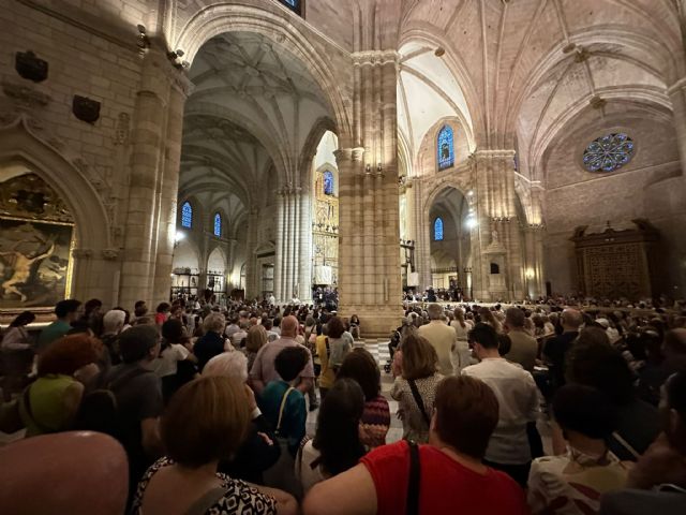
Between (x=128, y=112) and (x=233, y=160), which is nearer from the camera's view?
(x=128, y=112)

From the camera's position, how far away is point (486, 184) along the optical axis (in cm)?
1925

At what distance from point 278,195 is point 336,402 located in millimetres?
19642

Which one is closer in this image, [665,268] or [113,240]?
[113,240]

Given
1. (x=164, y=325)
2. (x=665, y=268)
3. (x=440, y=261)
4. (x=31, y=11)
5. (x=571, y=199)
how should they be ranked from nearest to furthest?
(x=164, y=325) → (x=31, y=11) → (x=665, y=268) → (x=571, y=199) → (x=440, y=261)

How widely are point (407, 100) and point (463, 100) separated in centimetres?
422

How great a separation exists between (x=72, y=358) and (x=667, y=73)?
22.5 m

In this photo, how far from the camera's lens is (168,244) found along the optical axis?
7582 mm

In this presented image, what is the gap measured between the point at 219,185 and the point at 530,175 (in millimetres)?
27875

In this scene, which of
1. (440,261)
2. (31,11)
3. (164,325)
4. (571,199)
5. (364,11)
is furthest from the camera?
(440,261)

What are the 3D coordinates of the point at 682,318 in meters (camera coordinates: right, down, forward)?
(5.51, 0.98, 5.13)

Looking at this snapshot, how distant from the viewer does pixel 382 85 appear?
12.4 m

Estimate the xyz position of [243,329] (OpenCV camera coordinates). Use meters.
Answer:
(-1.92, 1.40, 6.12)

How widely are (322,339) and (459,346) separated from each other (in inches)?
81.7

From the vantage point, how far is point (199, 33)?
879 cm

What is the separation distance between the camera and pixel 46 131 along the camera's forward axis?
599 centimetres

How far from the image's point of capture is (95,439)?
0.79 meters

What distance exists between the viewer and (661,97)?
2053 cm

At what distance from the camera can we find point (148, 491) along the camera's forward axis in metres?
1.09

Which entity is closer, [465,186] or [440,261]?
[465,186]

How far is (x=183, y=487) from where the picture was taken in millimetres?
1056

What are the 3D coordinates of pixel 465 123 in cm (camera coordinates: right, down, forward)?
(831, -904, 2138)

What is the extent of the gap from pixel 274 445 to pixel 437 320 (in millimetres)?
2835
